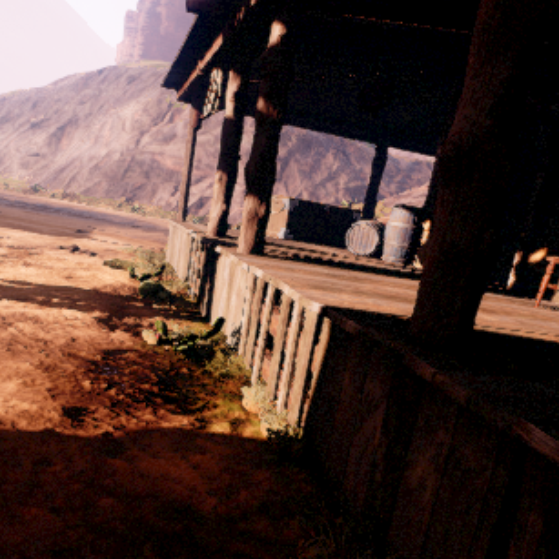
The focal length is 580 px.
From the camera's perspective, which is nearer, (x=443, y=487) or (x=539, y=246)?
(x=443, y=487)

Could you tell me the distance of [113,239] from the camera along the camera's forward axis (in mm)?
16617

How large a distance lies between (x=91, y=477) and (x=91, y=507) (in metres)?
0.26

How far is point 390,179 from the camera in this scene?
166 ft

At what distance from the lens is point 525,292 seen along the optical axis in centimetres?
768

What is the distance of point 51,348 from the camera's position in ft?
16.5

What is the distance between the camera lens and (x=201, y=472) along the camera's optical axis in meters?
3.08

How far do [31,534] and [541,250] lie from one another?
6.96m

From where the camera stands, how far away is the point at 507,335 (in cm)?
354

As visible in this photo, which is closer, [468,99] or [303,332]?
[468,99]

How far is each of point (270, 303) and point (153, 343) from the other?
5.19ft

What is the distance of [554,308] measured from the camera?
634 centimetres

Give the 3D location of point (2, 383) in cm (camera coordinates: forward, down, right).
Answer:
(399, 74, -195)

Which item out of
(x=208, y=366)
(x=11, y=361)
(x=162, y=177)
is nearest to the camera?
(x=11, y=361)

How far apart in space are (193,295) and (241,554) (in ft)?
21.5

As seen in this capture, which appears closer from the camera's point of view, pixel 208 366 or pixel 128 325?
pixel 208 366

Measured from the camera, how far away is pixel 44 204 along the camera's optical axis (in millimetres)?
29483

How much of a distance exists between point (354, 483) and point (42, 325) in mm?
4003

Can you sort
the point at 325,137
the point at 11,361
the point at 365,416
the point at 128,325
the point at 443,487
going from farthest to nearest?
the point at 325,137 > the point at 128,325 > the point at 11,361 > the point at 365,416 > the point at 443,487

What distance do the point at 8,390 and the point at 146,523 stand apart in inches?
73.5

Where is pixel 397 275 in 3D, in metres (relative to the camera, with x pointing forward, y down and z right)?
(7.13, 0.00, 1.41)

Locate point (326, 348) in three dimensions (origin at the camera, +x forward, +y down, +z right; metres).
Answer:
(3.55, 0.44, 0.29)

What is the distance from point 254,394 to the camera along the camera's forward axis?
4337mm
